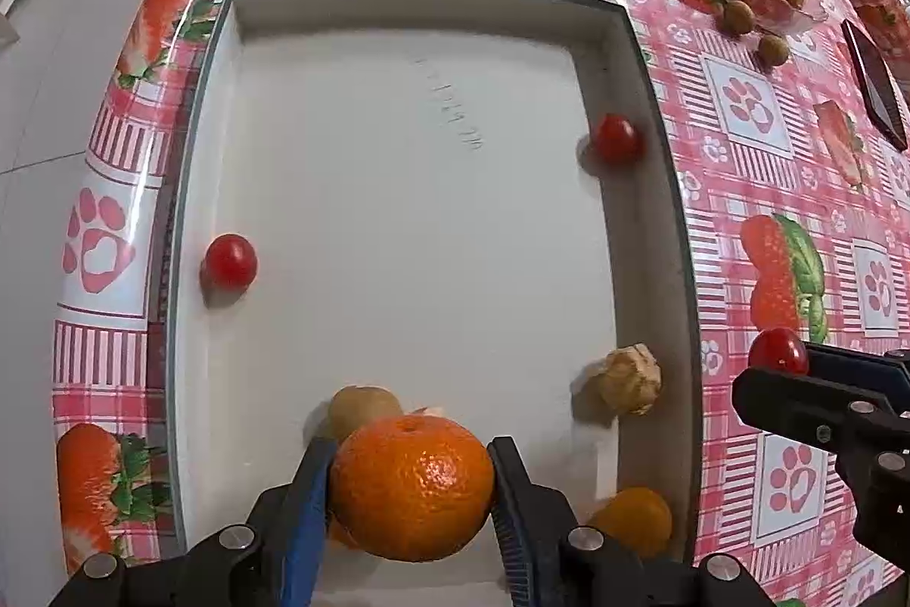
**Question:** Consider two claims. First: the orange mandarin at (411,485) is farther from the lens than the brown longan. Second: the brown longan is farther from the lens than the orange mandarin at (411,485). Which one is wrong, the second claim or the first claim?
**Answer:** the first claim

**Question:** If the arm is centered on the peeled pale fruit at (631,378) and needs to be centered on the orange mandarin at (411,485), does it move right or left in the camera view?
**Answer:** left

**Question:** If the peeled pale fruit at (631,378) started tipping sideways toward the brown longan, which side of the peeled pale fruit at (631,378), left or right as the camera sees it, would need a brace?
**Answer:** left

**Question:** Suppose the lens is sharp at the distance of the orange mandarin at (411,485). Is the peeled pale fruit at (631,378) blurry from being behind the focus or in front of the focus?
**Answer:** behind the focus

